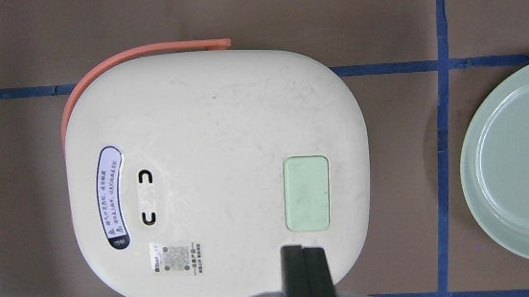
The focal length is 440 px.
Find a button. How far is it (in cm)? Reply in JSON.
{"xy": [307, 172], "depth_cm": 25.1}
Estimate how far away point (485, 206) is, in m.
0.417
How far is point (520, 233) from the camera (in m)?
0.422
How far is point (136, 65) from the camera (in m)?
0.260
